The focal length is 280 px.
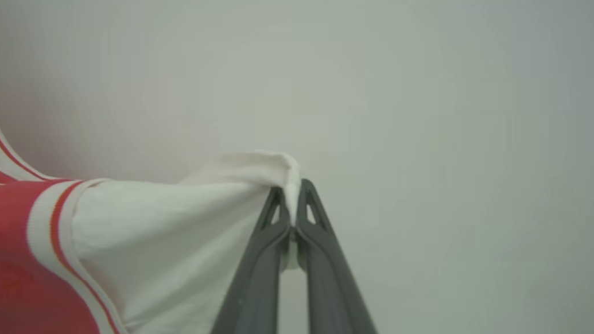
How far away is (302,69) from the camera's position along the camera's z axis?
285 mm

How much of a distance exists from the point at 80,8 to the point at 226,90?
0.564 feet

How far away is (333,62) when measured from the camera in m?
0.28

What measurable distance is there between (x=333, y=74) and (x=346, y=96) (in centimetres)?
2.6

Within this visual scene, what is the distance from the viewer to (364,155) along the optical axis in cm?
30.2

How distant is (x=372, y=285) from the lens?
12.78 inches

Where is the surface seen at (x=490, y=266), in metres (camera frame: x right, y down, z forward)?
(0.221, 0.114, 0.314)

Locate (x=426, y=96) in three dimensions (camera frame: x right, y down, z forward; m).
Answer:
(0.133, -0.072, 0.288)

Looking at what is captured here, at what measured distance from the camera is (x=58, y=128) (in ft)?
0.97

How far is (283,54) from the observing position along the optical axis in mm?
283

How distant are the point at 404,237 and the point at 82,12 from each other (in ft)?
1.37

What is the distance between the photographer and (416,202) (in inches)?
12.10

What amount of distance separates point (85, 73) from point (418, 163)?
367mm

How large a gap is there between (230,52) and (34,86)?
221 millimetres

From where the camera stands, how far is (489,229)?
12.06 inches

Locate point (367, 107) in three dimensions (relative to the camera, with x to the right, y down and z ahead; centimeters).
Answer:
(7.3, -6.1, 29.2)

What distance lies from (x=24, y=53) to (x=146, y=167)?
18.3 cm

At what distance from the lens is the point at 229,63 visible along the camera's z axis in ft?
0.94
